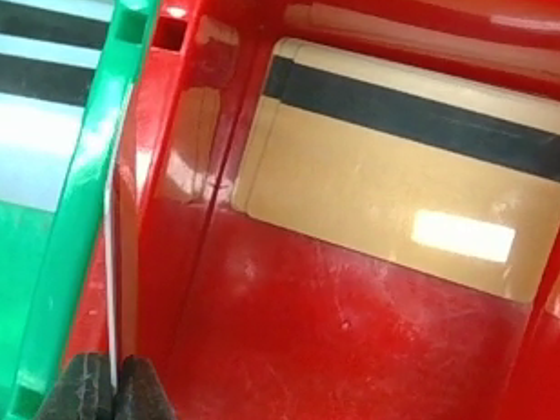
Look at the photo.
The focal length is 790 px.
extra depth of the point at (377, 288) over the point at (144, 153) = 6.9 centimeters
depth at the point at (540, 40) = 19.3 centimeters
viewer distance to the point at (75, 210) = 18.4 centimeters
the point at (70, 51) distance from lens = 24.9 centimeters
